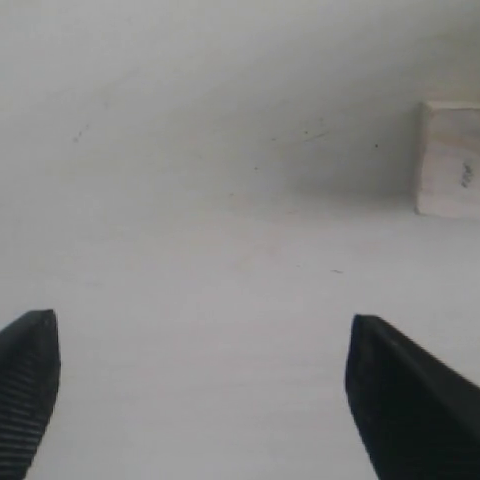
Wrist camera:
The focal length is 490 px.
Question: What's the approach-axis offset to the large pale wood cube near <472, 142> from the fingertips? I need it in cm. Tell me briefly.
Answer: 6.6 cm.

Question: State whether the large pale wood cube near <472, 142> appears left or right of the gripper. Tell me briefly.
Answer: Right, as far as I can tell.

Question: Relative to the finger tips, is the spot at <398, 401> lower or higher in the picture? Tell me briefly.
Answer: The spot at <398, 401> is lower in the picture.

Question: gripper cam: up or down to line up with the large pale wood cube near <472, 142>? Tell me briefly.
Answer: In the picture, up.

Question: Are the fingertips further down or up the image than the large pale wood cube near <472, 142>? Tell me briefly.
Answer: In the image, the fingertips appear further down.

